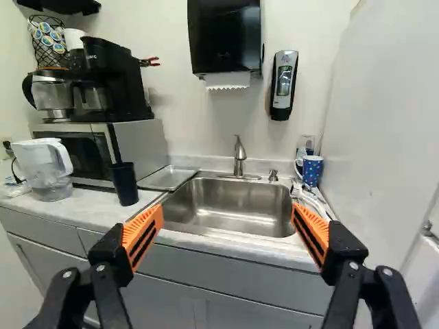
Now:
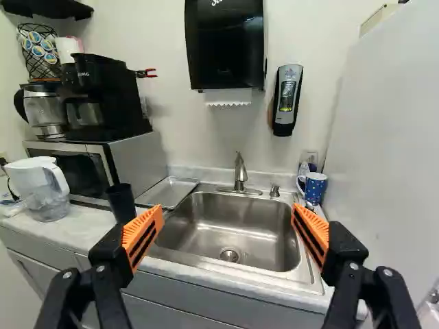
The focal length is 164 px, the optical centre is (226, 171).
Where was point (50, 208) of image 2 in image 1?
[52, 189]
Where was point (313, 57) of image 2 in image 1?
[307, 44]
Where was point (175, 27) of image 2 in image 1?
[178, 19]
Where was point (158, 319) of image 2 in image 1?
[157, 295]
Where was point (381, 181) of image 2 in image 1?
[372, 142]
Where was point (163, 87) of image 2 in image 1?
[165, 78]
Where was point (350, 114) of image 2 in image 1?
[343, 93]
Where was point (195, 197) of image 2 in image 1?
[195, 183]
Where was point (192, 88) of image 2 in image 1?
[193, 72]
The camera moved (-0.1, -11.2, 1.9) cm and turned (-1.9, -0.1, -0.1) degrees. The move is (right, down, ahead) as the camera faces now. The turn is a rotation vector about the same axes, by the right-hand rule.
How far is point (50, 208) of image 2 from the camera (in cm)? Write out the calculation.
Same point in image 1: (52, 189)
Lens distortion: too large to triangulate
Depth by eye ≈ 68.0 cm
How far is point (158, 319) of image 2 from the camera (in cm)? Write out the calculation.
Same point in image 1: (157, 295)
Lens distortion: small
Corrected for the turn = (157, 295) rotated by (1.9, 0.1, 0.1) degrees = (159, 286)
Shift in y = 286 - 319 = -33 px
Pixels from centre = 286 - 171 = 115 px
Depth = (focal length · move down - pixels from centre · move ahead) / shift = (164 · (-11.2) - 115 · 1.9) / (-33) = (-1836.8 - 218.5) / (-33) = -2055.3 / (-33) = 62.3 cm
